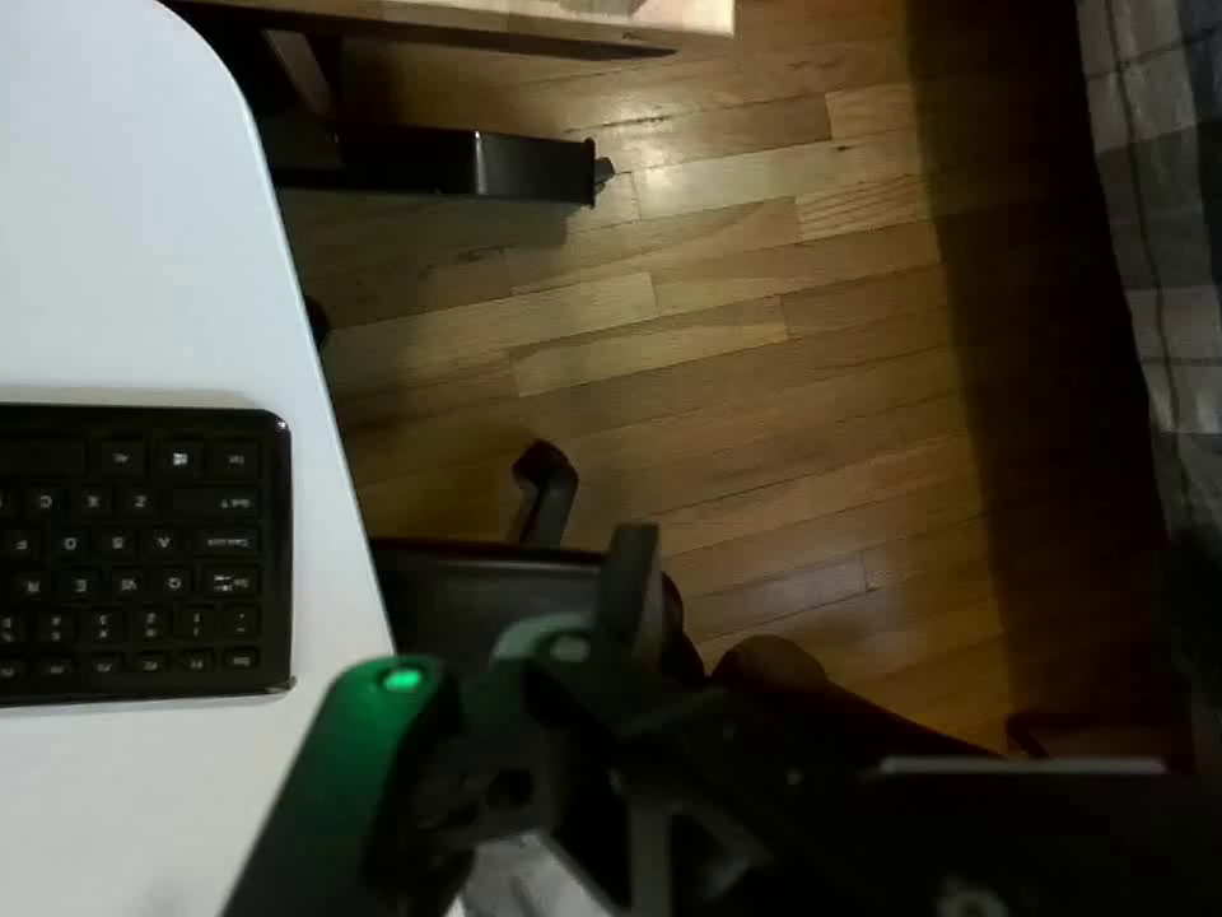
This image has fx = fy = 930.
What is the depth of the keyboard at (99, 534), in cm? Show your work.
Real span ≈ 13.6 cm
Opposite edges: (99, 406), (99, 699)
Apparent span = 699 - 406 = 293 px
Depth = focal length · real span / apparent span = 930 · 13.6 / 293 = 43.2 cm
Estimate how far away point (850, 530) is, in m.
1.380
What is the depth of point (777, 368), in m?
1.320
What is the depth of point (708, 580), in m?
1.326
